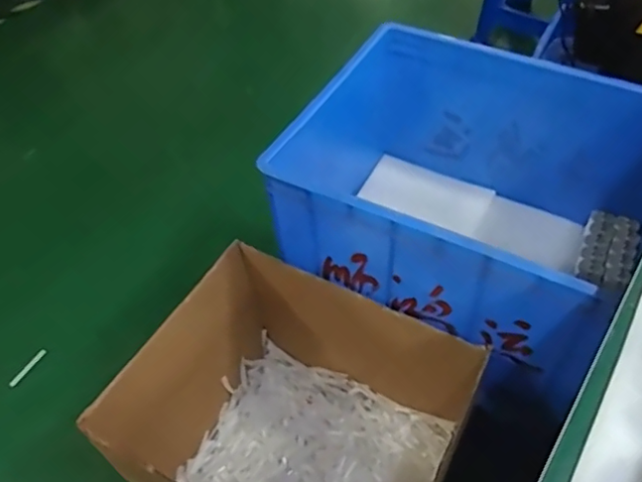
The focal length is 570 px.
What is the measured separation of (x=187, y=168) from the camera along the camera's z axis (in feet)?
5.542

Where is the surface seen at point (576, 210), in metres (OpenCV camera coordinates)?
(0.469, -0.056, 1.032)

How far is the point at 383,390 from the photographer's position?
1.033 meters

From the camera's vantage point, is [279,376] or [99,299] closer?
[279,376]

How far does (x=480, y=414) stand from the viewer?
90.2cm

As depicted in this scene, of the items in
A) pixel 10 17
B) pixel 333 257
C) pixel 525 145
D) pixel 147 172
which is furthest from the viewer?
pixel 10 17

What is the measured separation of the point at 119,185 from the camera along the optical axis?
1.622 m

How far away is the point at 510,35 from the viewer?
2.044 meters

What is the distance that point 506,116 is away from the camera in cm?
97.3

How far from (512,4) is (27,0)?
1.855 m

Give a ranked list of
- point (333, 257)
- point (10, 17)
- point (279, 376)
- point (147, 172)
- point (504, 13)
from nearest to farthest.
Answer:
1. point (333, 257)
2. point (279, 376)
3. point (147, 172)
4. point (504, 13)
5. point (10, 17)

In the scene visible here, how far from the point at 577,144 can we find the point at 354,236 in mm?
455

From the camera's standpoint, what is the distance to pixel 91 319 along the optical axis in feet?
5.404

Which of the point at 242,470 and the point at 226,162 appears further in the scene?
the point at 226,162

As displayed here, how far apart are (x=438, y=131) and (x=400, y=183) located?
2.244ft

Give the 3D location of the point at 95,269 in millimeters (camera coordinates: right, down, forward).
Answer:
(-625, 80, 1632)

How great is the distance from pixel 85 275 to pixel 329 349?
0.887 meters

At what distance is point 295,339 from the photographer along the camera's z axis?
1062 millimetres

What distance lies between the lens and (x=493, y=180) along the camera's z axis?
1.078 metres

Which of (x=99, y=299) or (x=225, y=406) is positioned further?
(x=99, y=299)

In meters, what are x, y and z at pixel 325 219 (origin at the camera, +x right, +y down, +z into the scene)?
(0.007, -0.029, 0.784)

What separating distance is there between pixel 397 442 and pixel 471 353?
25.2cm

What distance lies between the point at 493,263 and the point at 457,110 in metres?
0.409
